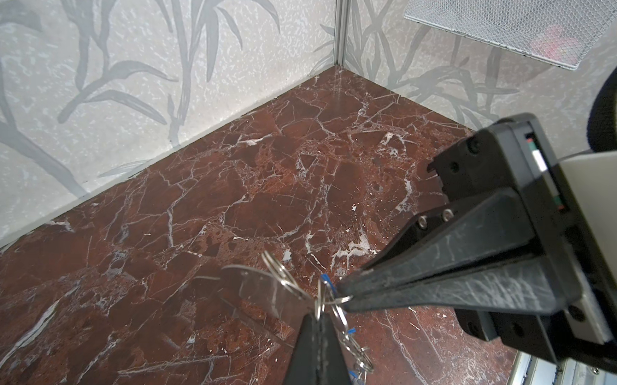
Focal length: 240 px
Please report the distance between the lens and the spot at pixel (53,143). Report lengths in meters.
Close to 0.448 meters.
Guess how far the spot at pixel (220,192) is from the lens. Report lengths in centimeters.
It's about 49.7 centimeters away.
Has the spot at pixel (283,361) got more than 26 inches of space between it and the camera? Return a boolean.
false
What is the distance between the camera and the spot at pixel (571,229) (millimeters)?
About 95 millimeters.
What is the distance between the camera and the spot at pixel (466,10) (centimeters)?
About 50.9 centimeters.
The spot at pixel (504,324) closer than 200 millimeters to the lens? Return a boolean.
true
